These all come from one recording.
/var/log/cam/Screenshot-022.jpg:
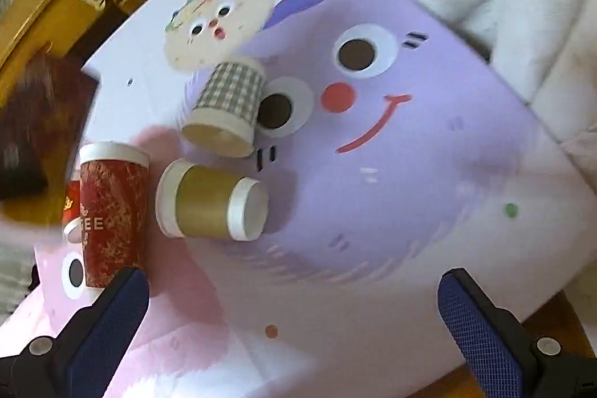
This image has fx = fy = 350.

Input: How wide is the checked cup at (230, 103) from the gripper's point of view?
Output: 6.1 centimetres
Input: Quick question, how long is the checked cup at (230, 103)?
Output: 9.7 centimetres
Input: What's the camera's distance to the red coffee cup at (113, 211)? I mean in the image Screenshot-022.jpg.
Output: 33.5 centimetres
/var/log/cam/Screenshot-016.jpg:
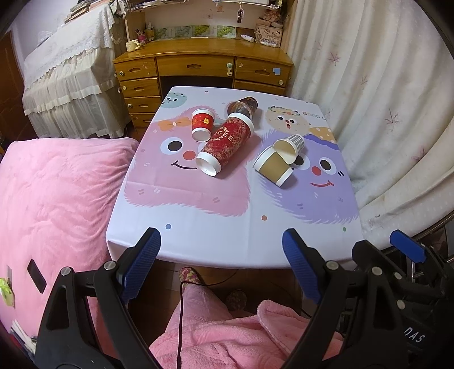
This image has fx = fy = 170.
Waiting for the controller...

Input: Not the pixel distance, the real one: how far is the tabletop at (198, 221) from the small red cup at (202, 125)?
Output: 26.3 centimetres
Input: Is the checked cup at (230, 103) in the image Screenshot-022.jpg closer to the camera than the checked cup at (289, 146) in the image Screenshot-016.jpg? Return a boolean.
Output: true
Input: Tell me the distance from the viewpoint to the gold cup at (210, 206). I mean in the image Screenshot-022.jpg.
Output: 29.4 centimetres
